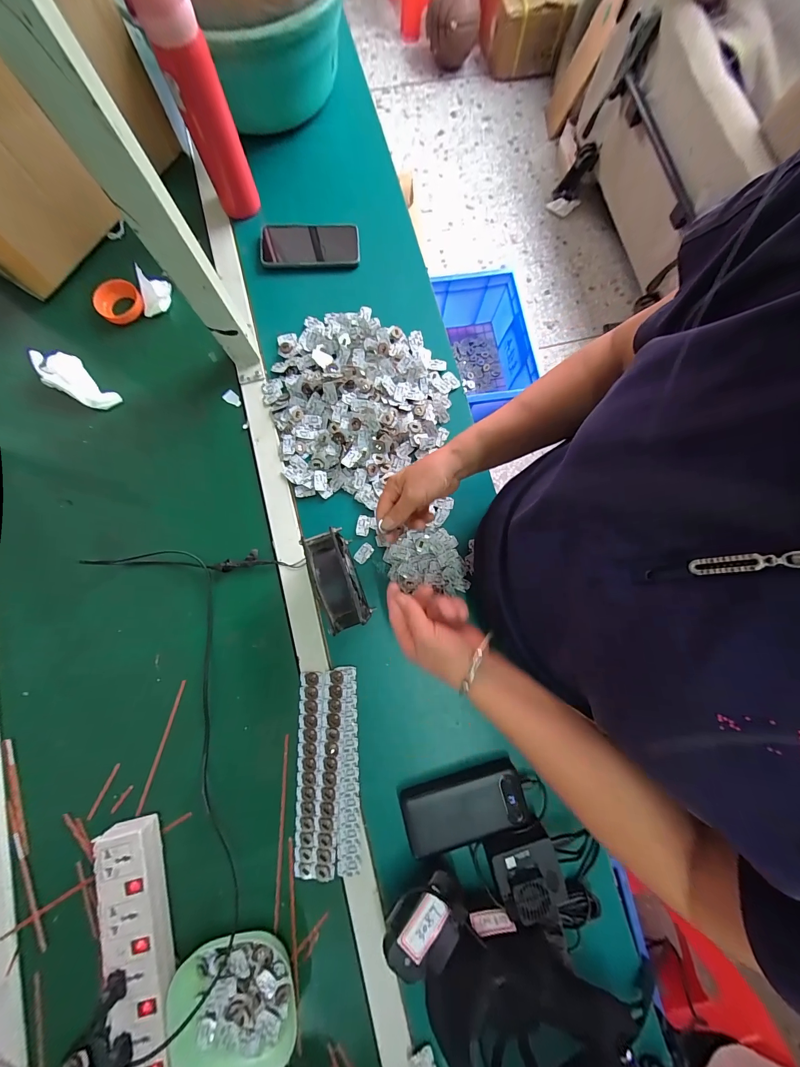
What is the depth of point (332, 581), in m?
0.421
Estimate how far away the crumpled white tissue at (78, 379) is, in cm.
51.5
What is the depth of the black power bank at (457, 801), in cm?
44.6
